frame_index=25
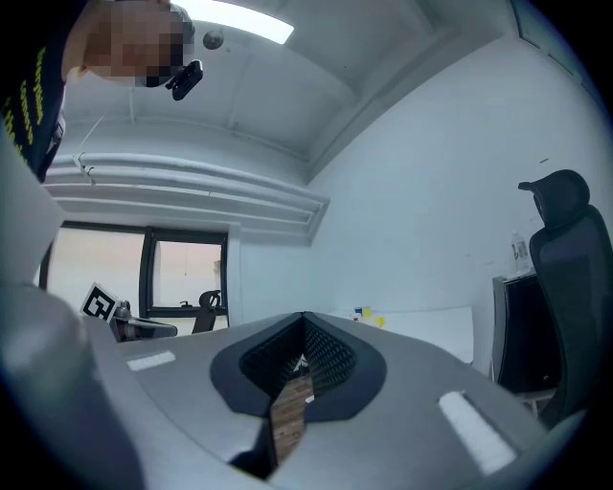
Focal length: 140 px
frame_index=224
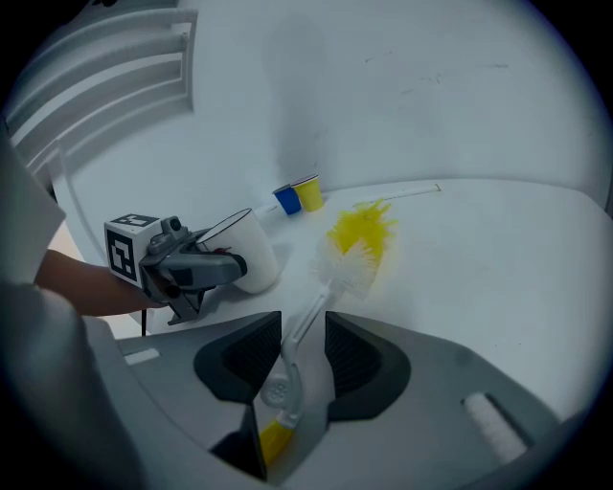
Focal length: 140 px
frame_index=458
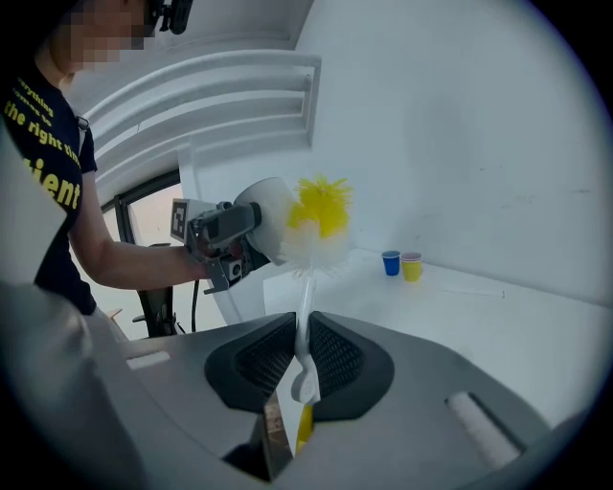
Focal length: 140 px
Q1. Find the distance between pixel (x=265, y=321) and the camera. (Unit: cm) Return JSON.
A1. {"result_cm": 9.0}

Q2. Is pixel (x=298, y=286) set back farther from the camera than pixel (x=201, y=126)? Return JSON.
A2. {"result": false}

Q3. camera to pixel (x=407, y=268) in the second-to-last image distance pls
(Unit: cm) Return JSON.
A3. {"result_cm": 12.7}

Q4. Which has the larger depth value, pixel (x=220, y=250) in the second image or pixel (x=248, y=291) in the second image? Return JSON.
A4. {"result": "pixel (x=248, y=291) in the second image"}

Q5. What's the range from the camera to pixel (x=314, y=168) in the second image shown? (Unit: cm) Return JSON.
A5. {"result_cm": 46.2}

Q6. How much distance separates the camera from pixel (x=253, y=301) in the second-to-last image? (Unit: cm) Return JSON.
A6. {"result_cm": 17.6}

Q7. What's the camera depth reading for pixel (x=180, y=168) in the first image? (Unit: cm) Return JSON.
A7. {"result_cm": 84.5}

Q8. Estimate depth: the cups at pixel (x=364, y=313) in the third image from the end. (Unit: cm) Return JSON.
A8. {"result_cm": 104.8}

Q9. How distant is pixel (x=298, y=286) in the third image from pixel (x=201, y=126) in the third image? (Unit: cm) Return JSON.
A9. {"result_cm": 137.5}

